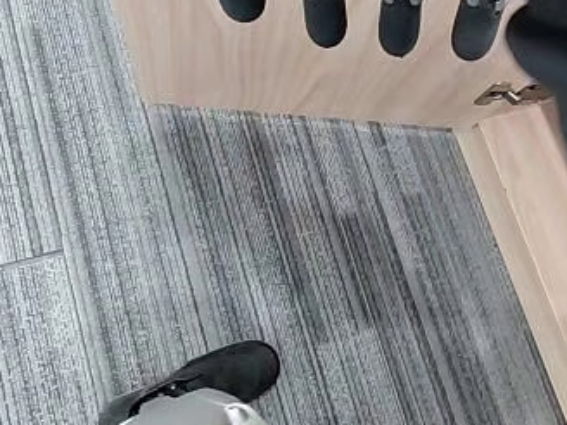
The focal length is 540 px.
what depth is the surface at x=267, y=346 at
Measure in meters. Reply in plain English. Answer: The camera sees the surface at x=267, y=346 at a depth of 0.623 metres.
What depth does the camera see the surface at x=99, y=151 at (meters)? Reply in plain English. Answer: The surface at x=99, y=151 appears at a camera distance of 0.649 metres.
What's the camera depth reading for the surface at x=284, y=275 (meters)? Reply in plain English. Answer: The surface at x=284, y=275 appears at a camera distance of 0.651 metres.
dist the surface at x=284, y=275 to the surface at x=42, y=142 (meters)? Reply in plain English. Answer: The distance separating the surface at x=284, y=275 and the surface at x=42, y=142 is roughly 0.308 metres.
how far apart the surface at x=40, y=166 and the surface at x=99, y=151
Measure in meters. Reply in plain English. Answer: A straight line from the surface at x=40, y=166 to the surface at x=99, y=151 would be 0.061 metres long.
